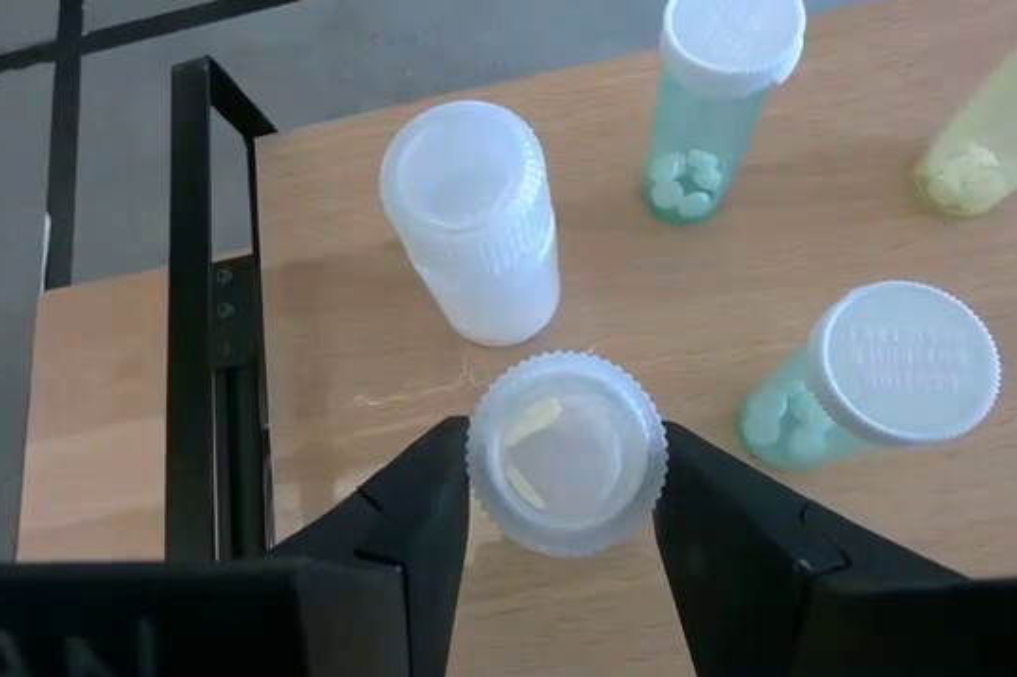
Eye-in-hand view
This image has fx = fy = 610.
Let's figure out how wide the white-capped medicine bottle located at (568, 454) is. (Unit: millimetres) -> 30 mm.
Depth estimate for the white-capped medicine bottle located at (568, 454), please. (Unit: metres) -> 0.095 m.
